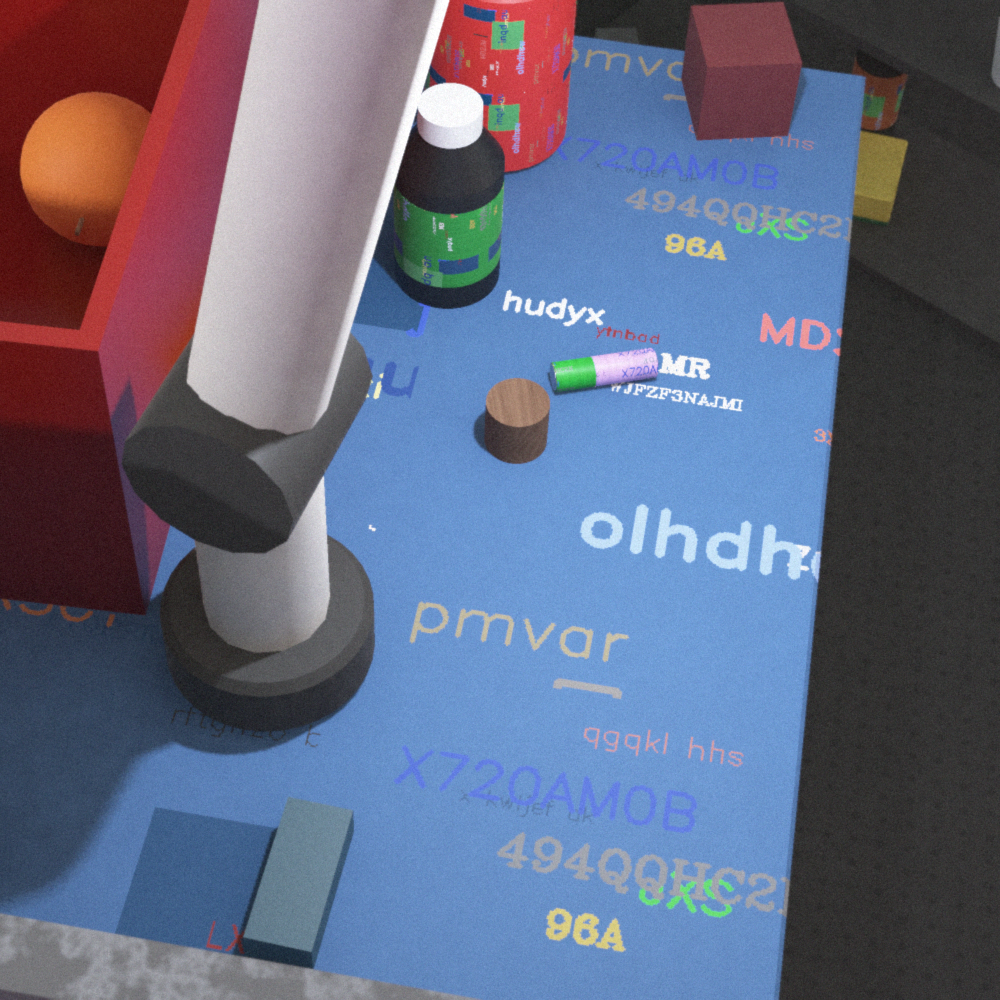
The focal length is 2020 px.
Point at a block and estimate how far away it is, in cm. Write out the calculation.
Location: (299, 883)
Edges: (264, 873), (335, 893)
Size in pixels = √((335 − 264)² + (893 − 873)²) = 74 px
True size ≈ 2.9 cm
Depth = focal length × true size ÷ size in pixels = 2020 × 2.9 ÷ 74 = 79.2 cm
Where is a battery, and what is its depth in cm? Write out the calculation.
Location: (603, 369)
Edges: (550, 377), (657, 362)
Size in pixels = √((657 − 550)² + (377 − 362)²) = 108 px
True size ≈ 5.2 cm
Depth = focal length × true size ÷ size in pixels = 2020 × 5.2 ÷ 108 = 97.3 cm
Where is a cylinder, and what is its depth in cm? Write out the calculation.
Location: (516, 420)
Edges: (515, 463), (519, 378)
Size in pixels = √((519 − 515)² + (463 − 378)²) = 85 px
True size ≈ 3.9 cm
Depth = focal length × true size ÷ size in pixels = 2020 × 3.9 ÷ 85 = 92.7 cm
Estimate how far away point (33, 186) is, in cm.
96.4
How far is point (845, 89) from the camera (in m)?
1.105
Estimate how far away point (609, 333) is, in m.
0.987
